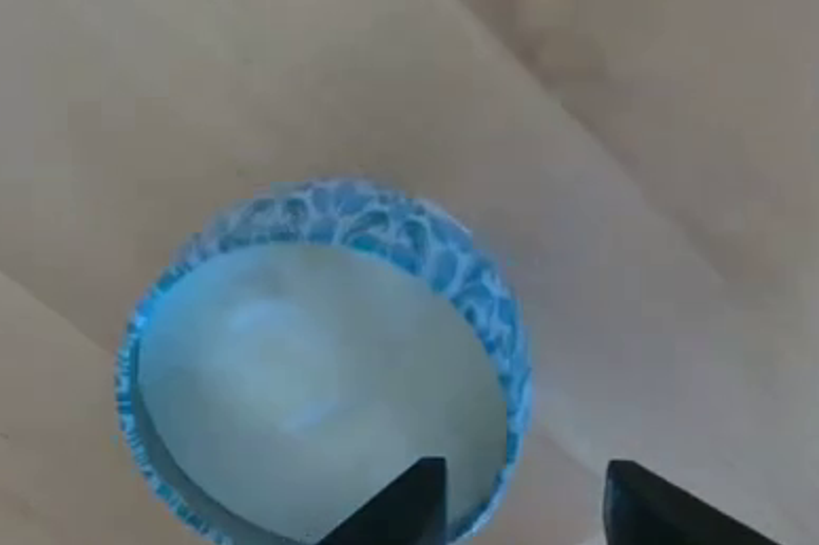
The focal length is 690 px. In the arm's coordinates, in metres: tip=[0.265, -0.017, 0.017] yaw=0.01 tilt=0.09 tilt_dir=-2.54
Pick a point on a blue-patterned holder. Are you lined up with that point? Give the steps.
Blue-patterned holder: pixel (343, 214)
Where the gripper would land: (534, 405)
Error right in the image ≈ -0.028 m
Error up in the image ≈ 0.043 m
Image right, in the arm's axes = (cos(yaw), sin(yaw)) = (cos(0.01), sin(0.01)) = (1.000, 0.010)
Image up, in the arm's axes = (-sin(yaw), cos(yaw)) = (-0.010, 1.000)
Move = error right × image right + error up × image up = -0.028 × (1.000, 0.010) + 0.043 × (-0.010, 1.000) = (-0.028, 0.043) m
New position = tip + move = (0.265, -0.017) + (-0.028, 0.043) = (0.237, 0.026) m
Distance to move = √((-0.028)² + 0.043²) = 0.051 m
Lined up (within 0.02 m)? 0.051 ≥ 0.02, so no
